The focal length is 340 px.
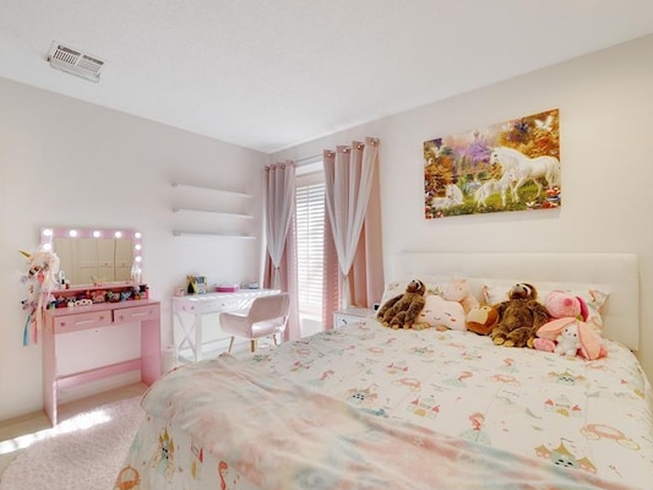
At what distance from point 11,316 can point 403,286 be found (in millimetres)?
3142

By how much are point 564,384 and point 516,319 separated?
683 millimetres

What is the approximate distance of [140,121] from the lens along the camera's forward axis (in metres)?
3.28

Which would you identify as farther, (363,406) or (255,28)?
(255,28)

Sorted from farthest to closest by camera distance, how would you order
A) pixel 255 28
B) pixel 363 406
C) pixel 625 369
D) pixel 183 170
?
pixel 183 170, pixel 255 28, pixel 625 369, pixel 363 406

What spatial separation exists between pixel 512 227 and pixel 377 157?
143 centimetres

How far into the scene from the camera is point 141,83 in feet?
8.65

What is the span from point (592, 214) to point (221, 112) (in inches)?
124

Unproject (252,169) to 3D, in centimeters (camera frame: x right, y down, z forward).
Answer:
(-97, -98, 436)

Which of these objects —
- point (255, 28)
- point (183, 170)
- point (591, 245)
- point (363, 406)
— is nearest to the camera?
point (363, 406)

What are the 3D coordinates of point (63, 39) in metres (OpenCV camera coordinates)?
(-1.65, -1.29, 2.06)

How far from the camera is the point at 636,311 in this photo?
2.19m

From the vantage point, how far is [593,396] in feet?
4.52

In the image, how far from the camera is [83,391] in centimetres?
287

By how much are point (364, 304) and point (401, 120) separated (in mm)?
1863

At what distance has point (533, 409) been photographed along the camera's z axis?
125 centimetres

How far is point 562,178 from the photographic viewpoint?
8.17ft

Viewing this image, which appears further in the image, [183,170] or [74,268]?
[183,170]

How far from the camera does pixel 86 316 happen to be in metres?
2.56

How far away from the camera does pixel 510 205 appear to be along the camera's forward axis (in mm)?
2677

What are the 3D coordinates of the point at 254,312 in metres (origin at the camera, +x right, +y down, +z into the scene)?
(-0.68, 0.63, 3.09)

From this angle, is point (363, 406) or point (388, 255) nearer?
point (363, 406)

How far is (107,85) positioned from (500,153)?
10.4 ft
